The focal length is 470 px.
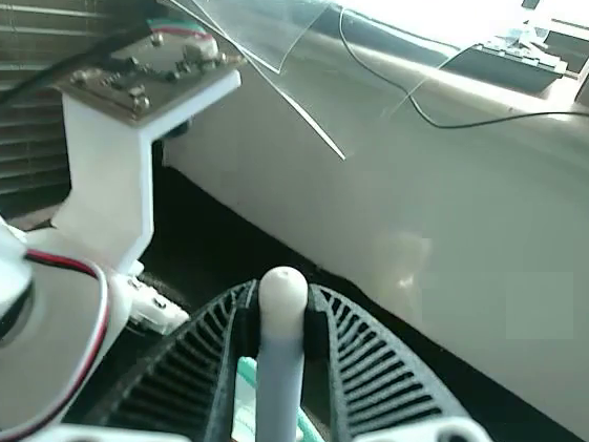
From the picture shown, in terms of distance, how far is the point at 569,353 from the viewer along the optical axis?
42.7cm

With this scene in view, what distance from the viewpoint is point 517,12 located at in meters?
0.478

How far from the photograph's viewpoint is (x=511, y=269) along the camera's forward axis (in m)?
0.443

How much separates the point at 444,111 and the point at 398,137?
0.241 feet

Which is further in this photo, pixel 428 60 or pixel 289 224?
pixel 289 224

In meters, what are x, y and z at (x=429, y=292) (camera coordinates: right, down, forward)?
(0.149, 0.079, 0.514)

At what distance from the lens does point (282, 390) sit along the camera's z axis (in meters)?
0.135

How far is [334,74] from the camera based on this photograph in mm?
454

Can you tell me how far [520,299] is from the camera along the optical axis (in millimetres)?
445

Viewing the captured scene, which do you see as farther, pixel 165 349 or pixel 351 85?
pixel 351 85

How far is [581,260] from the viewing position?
398mm

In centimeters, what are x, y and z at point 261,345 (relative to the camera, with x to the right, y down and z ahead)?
(-0.9, 3.4, 13.0)

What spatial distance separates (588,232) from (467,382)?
0.616ft

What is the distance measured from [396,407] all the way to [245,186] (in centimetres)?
61.1

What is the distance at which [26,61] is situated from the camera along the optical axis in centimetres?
59.6

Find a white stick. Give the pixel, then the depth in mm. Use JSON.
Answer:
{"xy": [280, 373], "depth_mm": 133}

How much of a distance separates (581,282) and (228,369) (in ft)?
1.318
